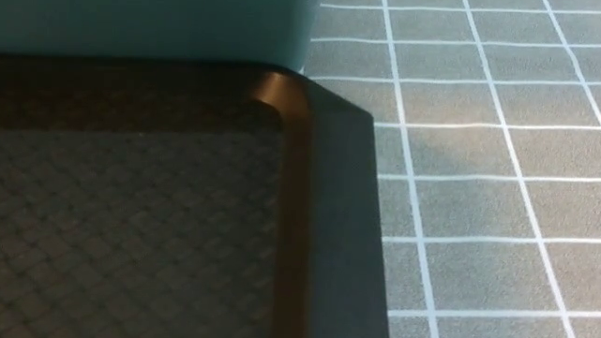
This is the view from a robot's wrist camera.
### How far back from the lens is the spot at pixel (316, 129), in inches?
Around 13.6 inches.

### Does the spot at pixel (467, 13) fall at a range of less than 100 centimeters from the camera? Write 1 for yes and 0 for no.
1

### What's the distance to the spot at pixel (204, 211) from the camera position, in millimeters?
The camera is 346 millimeters from the spot at pixel (204, 211).

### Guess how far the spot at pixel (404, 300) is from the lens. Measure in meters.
The camera is 0.319 meters from the spot at pixel (404, 300).

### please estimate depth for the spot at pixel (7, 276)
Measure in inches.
About 12.6 inches.

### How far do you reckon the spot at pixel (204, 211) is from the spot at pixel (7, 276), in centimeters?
Approximately 7.5 centimeters.

